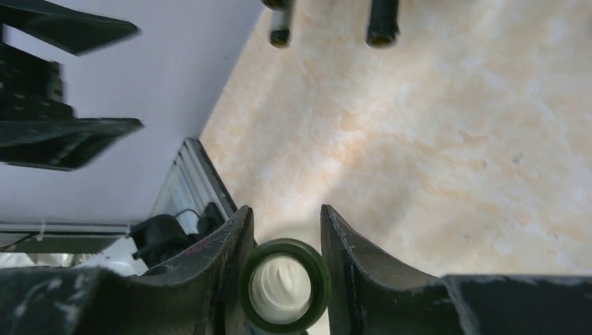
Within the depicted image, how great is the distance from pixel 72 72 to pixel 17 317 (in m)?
0.64

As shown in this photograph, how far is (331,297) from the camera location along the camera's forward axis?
0.349 ft

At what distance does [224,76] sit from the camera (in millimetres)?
675

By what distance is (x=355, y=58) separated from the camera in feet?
1.32

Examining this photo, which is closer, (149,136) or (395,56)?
(395,56)

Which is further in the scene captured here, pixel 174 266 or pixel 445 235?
pixel 445 235

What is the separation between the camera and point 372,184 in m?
0.36

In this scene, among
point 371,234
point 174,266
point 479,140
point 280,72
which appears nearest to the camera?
point 174,266

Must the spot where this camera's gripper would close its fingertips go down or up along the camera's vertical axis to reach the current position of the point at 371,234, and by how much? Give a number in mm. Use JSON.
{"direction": "down", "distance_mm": 55}

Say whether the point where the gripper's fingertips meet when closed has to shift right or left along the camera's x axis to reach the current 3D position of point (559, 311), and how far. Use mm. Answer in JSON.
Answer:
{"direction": "right", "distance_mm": 32}

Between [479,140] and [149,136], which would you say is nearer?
[479,140]

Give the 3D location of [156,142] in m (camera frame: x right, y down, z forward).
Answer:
(-0.321, -0.063, 0.692)

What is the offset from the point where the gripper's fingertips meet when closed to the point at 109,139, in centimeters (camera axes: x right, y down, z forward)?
(-14.6, -4.5, 9.3)

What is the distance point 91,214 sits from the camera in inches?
28.34

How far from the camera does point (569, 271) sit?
8.94 inches

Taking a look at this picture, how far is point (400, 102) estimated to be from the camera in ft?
1.14

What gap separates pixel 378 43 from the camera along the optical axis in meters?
0.29

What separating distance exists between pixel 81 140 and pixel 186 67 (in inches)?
17.10

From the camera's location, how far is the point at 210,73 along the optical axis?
0.66m

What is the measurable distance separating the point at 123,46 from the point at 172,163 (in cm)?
29.6

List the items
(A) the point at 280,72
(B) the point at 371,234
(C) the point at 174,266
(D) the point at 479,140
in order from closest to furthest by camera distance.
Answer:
(C) the point at 174,266 → (D) the point at 479,140 → (B) the point at 371,234 → (A) the point at 280,72

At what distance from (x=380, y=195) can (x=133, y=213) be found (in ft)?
2.26

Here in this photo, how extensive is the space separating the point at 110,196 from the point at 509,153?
78.3 centimetres

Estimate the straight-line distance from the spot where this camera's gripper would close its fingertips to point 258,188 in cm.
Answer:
36.3

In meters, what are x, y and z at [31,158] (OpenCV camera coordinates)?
(-0.199, -0.008, 0.225)

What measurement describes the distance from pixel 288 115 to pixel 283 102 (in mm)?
28

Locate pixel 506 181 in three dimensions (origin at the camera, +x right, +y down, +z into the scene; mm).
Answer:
(185, 10, 264)
